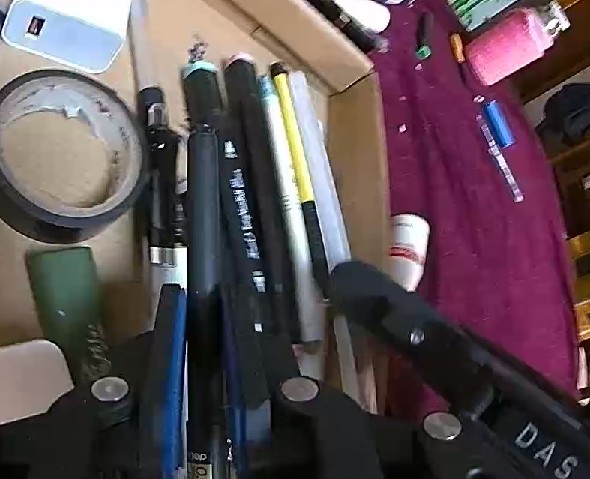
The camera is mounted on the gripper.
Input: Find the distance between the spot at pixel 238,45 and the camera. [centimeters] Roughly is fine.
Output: around 24 cm
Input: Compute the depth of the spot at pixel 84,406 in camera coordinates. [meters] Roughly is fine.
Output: around 0.07 m
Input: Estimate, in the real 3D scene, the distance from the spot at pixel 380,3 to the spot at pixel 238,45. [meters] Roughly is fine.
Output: around 0.31 m
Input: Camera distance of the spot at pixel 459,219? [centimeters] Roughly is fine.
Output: around 41 cm
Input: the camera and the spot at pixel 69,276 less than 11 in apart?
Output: yes
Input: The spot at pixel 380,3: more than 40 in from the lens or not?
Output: no
